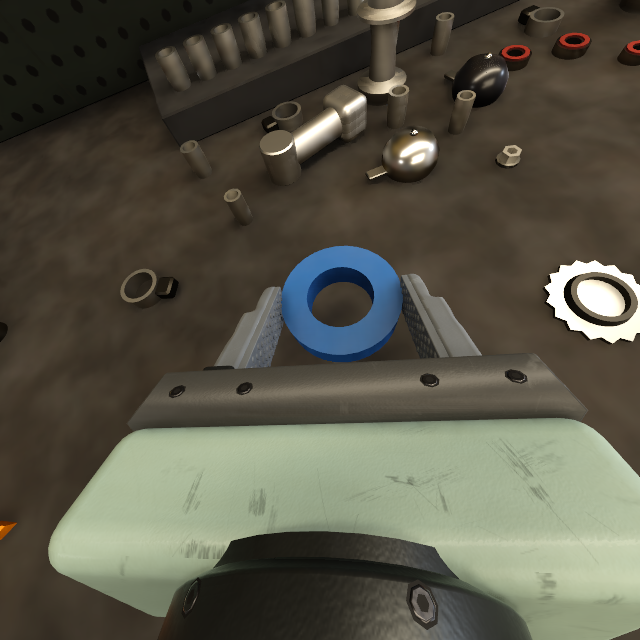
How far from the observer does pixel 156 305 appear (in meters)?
0.264

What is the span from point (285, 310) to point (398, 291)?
6.7 cm

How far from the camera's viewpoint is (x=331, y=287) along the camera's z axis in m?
0.244

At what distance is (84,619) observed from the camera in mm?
174

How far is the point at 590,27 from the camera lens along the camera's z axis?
0.335 meters

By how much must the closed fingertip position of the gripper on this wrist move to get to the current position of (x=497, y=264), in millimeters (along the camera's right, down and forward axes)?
(142, -33, 66)

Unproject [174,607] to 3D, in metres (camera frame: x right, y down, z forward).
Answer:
(-0.022, 0.044, 0.041)

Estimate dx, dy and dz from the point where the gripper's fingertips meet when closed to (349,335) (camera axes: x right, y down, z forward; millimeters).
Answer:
(4, 24, -17)

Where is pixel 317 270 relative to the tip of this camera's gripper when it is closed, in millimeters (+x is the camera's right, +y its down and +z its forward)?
(-14, -16, 2)

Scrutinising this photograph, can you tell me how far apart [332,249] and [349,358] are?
0.071 meters

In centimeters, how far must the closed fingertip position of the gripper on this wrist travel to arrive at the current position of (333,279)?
1.8

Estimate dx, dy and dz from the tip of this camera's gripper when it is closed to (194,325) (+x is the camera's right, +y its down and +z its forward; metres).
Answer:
(-0.131, 0.021, 0.086)

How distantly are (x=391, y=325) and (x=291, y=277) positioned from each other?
0.068 m

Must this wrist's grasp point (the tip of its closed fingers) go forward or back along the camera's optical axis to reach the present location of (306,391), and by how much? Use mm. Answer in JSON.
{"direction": "back", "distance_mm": 92}

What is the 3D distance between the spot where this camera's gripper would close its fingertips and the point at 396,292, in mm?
33

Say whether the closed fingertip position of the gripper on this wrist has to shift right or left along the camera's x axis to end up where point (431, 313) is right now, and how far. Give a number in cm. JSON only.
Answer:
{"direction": "right", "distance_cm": 3.6}

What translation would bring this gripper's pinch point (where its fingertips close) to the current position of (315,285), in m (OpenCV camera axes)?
(-0.015, -0.007, 0.006)

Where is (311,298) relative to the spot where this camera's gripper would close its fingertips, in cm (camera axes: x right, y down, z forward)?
(-1.8, 0.1, 0.8)

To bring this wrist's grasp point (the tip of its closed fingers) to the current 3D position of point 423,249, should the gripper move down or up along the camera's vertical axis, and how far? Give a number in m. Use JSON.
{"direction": "up", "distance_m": 0.050}

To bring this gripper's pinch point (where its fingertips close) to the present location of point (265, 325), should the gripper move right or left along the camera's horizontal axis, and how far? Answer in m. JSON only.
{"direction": "left", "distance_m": 0.039}
